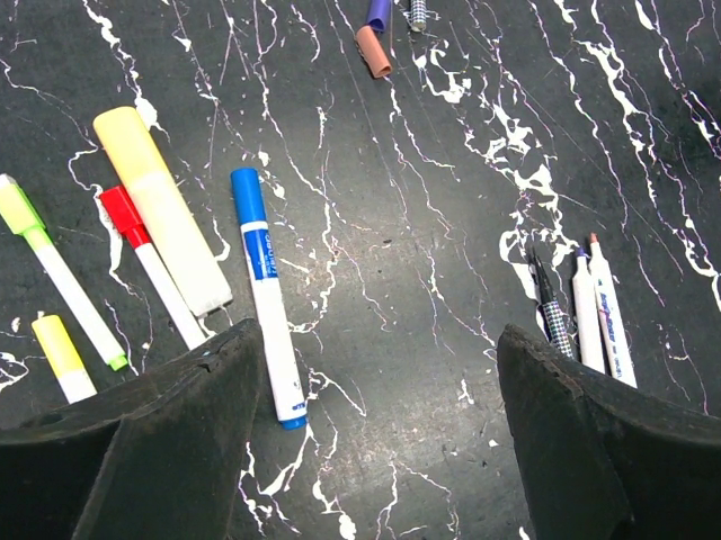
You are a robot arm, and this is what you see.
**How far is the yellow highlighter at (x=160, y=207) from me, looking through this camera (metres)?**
0.260 m.

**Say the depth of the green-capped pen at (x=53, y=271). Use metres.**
0.252 m.

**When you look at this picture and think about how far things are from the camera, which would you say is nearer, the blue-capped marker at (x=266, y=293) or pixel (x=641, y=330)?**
The blue-capped marker at (x=266, y=293).

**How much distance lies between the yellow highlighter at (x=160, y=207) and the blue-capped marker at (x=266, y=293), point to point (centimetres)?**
7.1 cm.

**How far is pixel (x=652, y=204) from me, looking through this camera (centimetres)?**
33.8 cm.

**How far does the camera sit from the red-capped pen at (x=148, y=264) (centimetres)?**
25.9 cm.

